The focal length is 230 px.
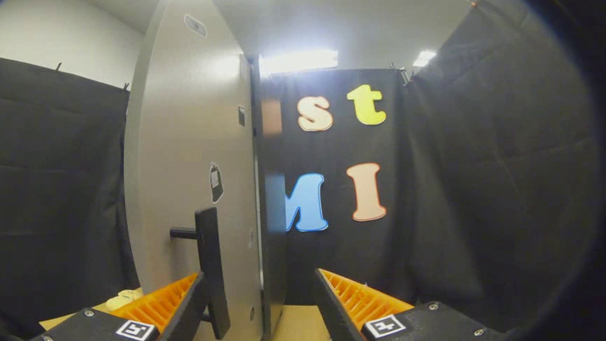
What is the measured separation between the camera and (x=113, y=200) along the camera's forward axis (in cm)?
98.0

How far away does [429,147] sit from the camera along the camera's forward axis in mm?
931

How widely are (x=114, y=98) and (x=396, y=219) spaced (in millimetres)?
1817

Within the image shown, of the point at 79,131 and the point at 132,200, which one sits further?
the point at 79,131

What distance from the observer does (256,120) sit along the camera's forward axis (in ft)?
1.533

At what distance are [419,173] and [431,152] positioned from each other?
0.122m

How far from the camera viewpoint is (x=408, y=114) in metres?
1.059

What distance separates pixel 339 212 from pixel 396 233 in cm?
30.1

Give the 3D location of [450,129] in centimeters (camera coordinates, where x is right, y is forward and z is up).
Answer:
(62.2, 79.6, 19.3)

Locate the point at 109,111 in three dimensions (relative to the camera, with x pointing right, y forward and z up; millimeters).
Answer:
(-1178, 1004, 446)

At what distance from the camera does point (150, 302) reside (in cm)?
7.9

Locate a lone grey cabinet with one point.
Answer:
[191,195]

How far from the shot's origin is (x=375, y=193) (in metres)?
1.009

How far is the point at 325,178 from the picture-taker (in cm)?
103.2

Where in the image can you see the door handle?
[212, 272]

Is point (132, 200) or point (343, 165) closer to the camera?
point (132, 200)

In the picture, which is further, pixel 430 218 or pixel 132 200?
pixel 430 218

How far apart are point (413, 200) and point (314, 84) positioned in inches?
32.45

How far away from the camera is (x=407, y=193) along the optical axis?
997mm
